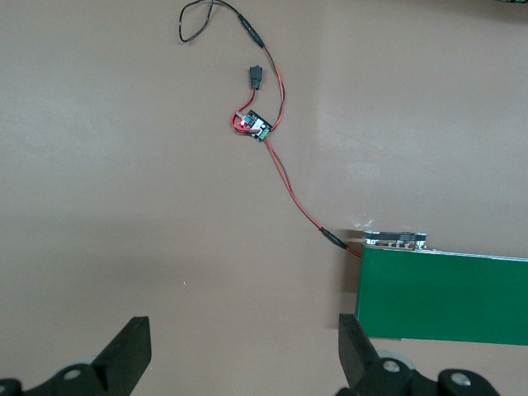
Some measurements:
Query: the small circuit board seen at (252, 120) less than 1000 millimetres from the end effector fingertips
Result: yes
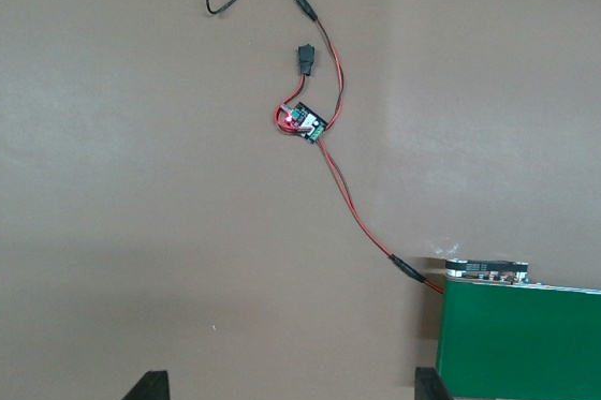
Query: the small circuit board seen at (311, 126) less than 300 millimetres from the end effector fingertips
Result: no
